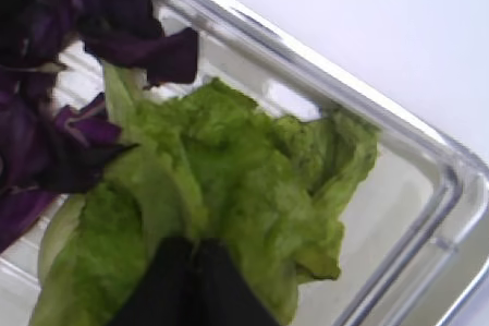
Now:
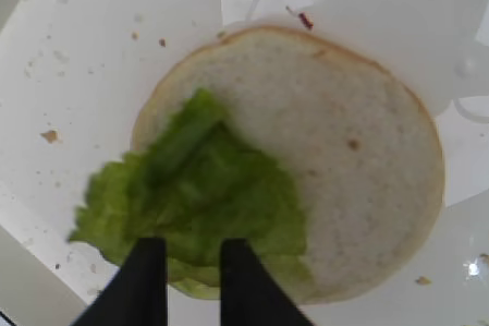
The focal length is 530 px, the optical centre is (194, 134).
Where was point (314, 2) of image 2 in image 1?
out of view
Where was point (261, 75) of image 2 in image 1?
out of view
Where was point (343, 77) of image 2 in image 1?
out of view
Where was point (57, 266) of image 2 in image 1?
out of view
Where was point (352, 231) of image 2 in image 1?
out of view
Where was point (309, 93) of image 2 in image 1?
out of view
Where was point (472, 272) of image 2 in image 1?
out of view
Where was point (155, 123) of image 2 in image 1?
out of view
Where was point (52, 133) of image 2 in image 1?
out of view
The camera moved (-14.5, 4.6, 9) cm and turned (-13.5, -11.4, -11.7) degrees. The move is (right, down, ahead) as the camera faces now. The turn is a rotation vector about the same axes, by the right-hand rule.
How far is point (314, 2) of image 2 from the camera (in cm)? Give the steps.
In image 1: out of view, so can't triangulate
Depth ≈ 15.4 cm
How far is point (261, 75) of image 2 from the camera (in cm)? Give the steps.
In image 1: out of view, so can't triangulate
Depth ≈ 15.3 cm
